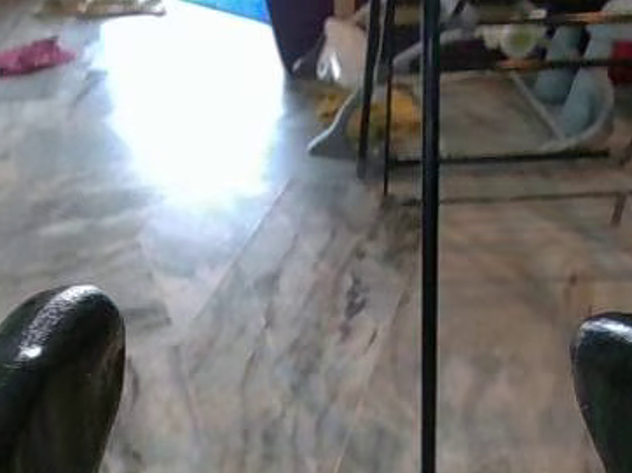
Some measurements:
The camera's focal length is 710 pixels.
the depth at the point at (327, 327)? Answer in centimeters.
The depth is 109.4 centimeters.
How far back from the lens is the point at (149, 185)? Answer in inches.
Around 55.6 inches.
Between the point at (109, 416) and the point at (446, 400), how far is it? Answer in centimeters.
That's roughly 92.5 centimeters.
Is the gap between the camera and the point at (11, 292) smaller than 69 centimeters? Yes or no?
No.
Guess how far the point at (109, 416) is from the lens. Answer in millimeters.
Roughly 96 millimeters from the viewpoint.
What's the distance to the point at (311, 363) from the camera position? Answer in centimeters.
Somewhere near 103.1 centimeters.
